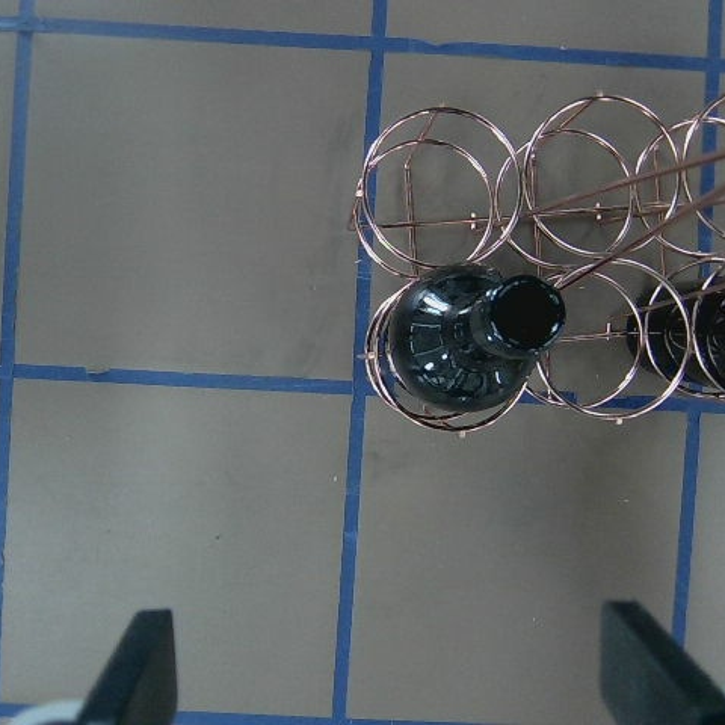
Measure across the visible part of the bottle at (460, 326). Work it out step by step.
True size ~ 6.9 cm
Edge pixels: (406, 290), (529, 372)
Size in the image = sqrt((529 - 406)**2 + (372 - 290)**2) = 148 px
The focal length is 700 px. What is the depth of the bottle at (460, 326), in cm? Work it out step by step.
Depth = focal length * true size / size in the image = 700 * 6.9 / 148 = 32.6 cm
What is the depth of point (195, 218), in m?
0.480
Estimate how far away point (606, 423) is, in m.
0.487
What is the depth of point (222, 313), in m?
0.482
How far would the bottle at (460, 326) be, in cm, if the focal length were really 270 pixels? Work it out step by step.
Depth = focal length * true size / size in the image = 270 * 6.9 / 148 = 12.6 cm
